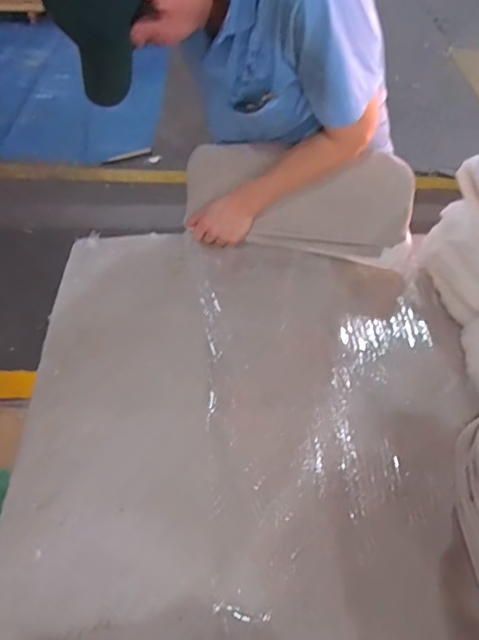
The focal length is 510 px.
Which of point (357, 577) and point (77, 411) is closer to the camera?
point (357, 577)

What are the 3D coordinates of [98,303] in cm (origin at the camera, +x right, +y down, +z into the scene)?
(-26.1, -3.1, 94.2)

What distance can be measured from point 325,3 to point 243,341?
20.53 inches

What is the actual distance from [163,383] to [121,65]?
1.556 ft

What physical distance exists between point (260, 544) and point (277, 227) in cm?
59.3

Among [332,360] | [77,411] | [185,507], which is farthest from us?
[332,360]

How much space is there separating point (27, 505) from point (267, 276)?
0.590m

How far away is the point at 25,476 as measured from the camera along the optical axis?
718mm

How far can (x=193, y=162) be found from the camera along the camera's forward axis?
100.9 cm

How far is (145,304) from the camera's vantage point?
0.934m

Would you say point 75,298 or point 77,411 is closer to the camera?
point 77,411

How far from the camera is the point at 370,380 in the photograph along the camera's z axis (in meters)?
0.880

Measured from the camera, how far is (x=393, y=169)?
0.903 metres

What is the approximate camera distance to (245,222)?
1.015 meters

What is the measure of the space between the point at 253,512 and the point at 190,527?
88mm

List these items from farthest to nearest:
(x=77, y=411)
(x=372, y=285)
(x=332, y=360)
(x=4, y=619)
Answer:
(x=372, y=285) → (x=332, y=360) → (x=77, y=411) → (x=4, y=619)

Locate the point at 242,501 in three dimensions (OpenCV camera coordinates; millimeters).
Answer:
(4, 253, 708)

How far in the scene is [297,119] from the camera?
2.833 feet

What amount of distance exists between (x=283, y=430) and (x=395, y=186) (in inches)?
18.86

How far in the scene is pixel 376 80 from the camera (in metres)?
0.767

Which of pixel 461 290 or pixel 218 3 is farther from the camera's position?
pixel 461 290

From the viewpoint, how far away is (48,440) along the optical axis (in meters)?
0.758

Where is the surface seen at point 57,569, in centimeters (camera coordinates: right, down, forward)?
(-23.0, 31.5, 64.2)
